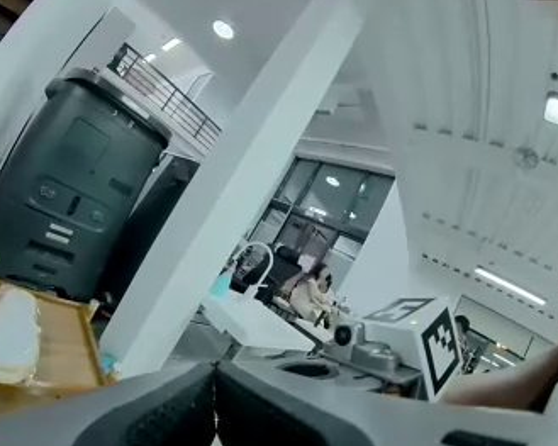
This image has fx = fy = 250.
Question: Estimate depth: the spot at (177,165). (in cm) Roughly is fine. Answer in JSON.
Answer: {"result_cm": 134}

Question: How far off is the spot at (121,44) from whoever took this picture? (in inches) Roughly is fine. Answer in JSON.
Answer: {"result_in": 62}

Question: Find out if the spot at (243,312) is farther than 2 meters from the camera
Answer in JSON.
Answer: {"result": false}

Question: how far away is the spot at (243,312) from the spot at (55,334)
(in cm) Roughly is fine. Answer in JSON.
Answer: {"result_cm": 84}

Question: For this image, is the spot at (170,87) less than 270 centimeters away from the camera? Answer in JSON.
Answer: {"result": false}

